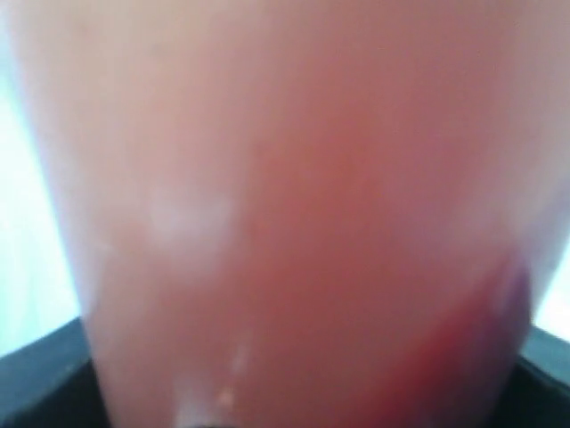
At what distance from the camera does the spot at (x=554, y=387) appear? 68 millimeters
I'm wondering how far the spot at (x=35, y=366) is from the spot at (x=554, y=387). 83 millimeters
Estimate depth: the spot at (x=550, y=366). 73 millimeters
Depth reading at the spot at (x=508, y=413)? 80 millimeters
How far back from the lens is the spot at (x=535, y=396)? 72 millimeters
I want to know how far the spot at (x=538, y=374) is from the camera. 72 millimeters
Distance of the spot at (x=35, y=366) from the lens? 73 millimeters
